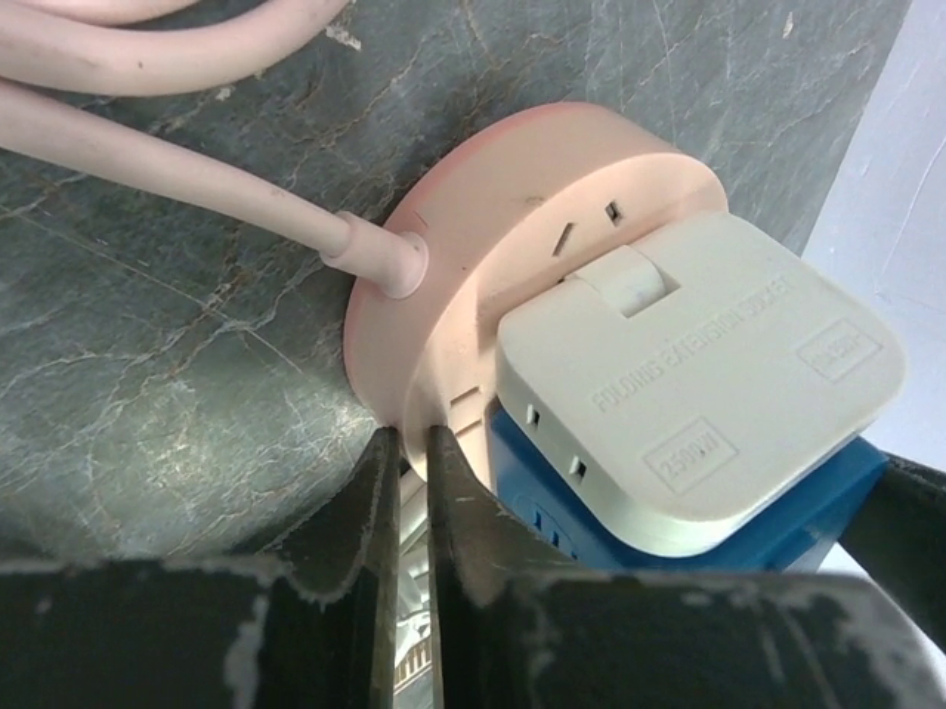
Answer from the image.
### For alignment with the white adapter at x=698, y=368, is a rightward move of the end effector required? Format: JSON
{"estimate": true}

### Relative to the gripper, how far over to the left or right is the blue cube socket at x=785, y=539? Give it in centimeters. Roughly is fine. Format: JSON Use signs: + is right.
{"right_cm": 7}

